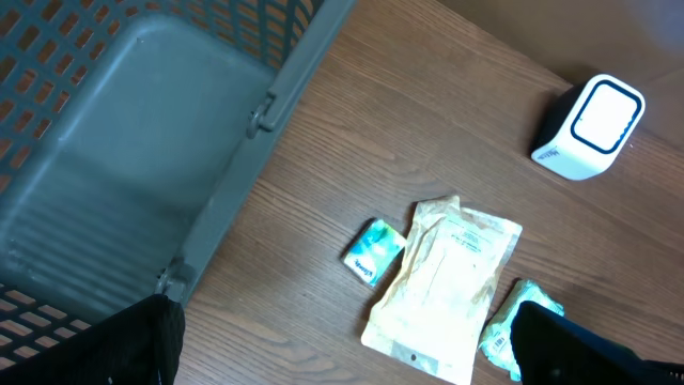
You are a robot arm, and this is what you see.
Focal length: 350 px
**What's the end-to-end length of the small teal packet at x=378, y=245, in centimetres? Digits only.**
7.3

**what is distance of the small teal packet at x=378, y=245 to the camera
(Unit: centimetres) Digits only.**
44.0

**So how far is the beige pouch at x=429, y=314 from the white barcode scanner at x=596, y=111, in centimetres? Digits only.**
34.9

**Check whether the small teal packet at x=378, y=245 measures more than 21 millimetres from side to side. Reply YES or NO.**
YES.

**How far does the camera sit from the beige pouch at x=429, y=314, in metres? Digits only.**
0.436

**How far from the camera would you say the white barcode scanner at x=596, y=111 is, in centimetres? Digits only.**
45.8

